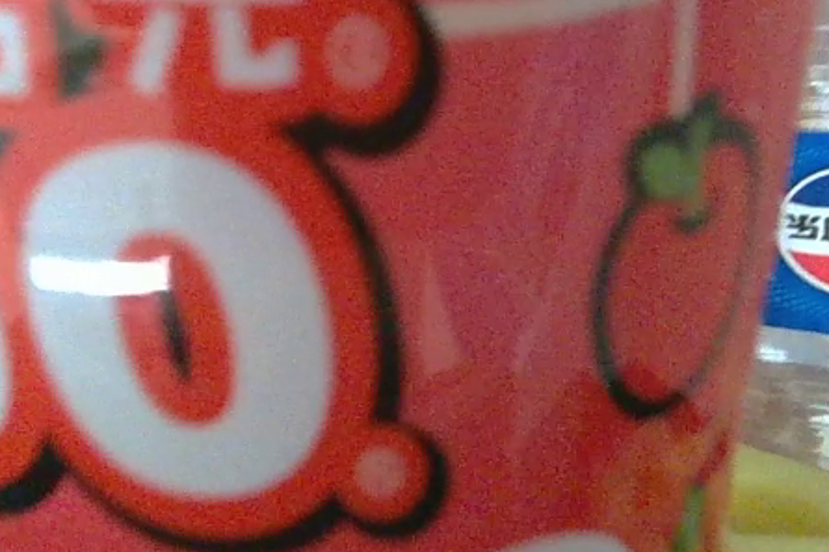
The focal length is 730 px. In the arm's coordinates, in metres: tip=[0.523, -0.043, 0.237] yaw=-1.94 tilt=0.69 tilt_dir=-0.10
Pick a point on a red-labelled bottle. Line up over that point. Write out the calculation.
Red-labelled bottle: at (272, 190)
Going straight down, the gripper lands at: (317, 432)
Error right in the image ≈ 0.008 m, after correcting for the viewing angle (in raw pixels, the point is left of the landing spot)
Error up in the image ≈ 0.023 m
Image right, in the arm's axes = (cos(yaw), sin(yaw)) = (cos(-1.94), sin(-1.94)) = (-0.361, -0.933)
Image up, in the arm's axes = (-sin(yaw), cos(yaw)) = (0.933, -0.361)
Move = error right × image right + error up × image up = 0.008 × (-0.361, -0.933) + 0.023 × (0.933, -0.361) = (0.019, -0.016) m
Target = tip + move = (0.523, -0.043) + (0.019, -0.016) = (0.542, -0.059) m
Distance to move = √(0.019² + (-0.016)²) = 0.025 m
Already lined up (within 0.02 m)? 0.025 ≥ 0.02, so no
